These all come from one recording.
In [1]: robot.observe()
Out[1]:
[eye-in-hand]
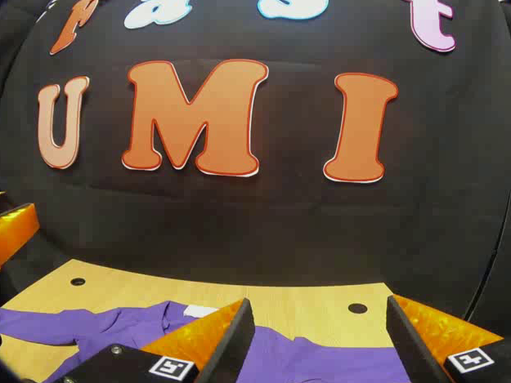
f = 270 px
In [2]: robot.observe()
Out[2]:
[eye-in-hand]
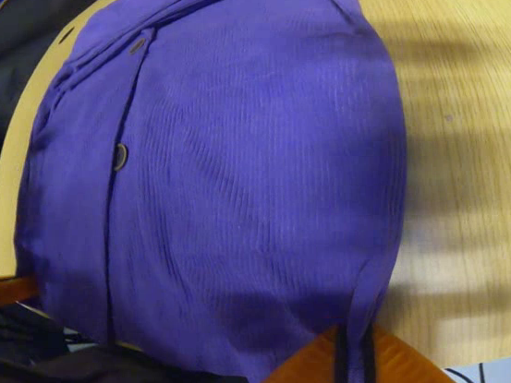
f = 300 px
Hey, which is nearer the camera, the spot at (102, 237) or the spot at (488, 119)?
the spot at (488, 119)
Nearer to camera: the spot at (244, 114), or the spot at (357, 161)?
the spot at (357, 161)
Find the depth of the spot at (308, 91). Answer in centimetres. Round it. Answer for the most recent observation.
14 centimeters
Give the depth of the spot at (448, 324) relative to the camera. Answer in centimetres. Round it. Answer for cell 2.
10 centimeters
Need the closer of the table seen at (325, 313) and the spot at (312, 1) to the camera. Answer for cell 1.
the spot at (312, 1)
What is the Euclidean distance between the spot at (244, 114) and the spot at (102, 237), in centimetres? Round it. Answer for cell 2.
13 centimeters
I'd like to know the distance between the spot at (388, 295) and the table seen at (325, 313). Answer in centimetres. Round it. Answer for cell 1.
22 centimeters
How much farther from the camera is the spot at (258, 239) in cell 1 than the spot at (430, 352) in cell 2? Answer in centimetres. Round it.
59 centimeters
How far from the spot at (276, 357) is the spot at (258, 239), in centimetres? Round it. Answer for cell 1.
35 centimeters
